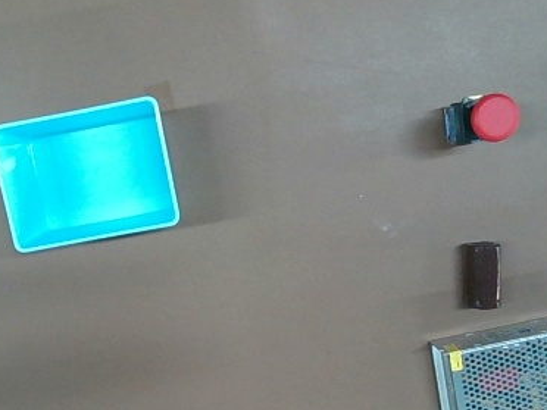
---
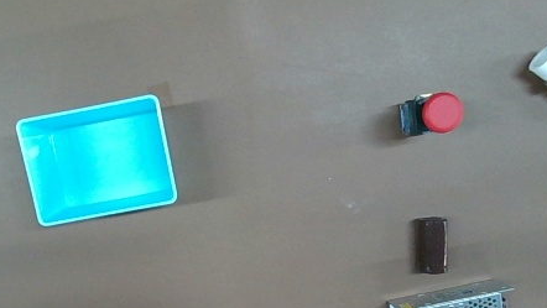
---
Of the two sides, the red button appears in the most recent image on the right.
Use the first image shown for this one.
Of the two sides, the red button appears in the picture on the right.
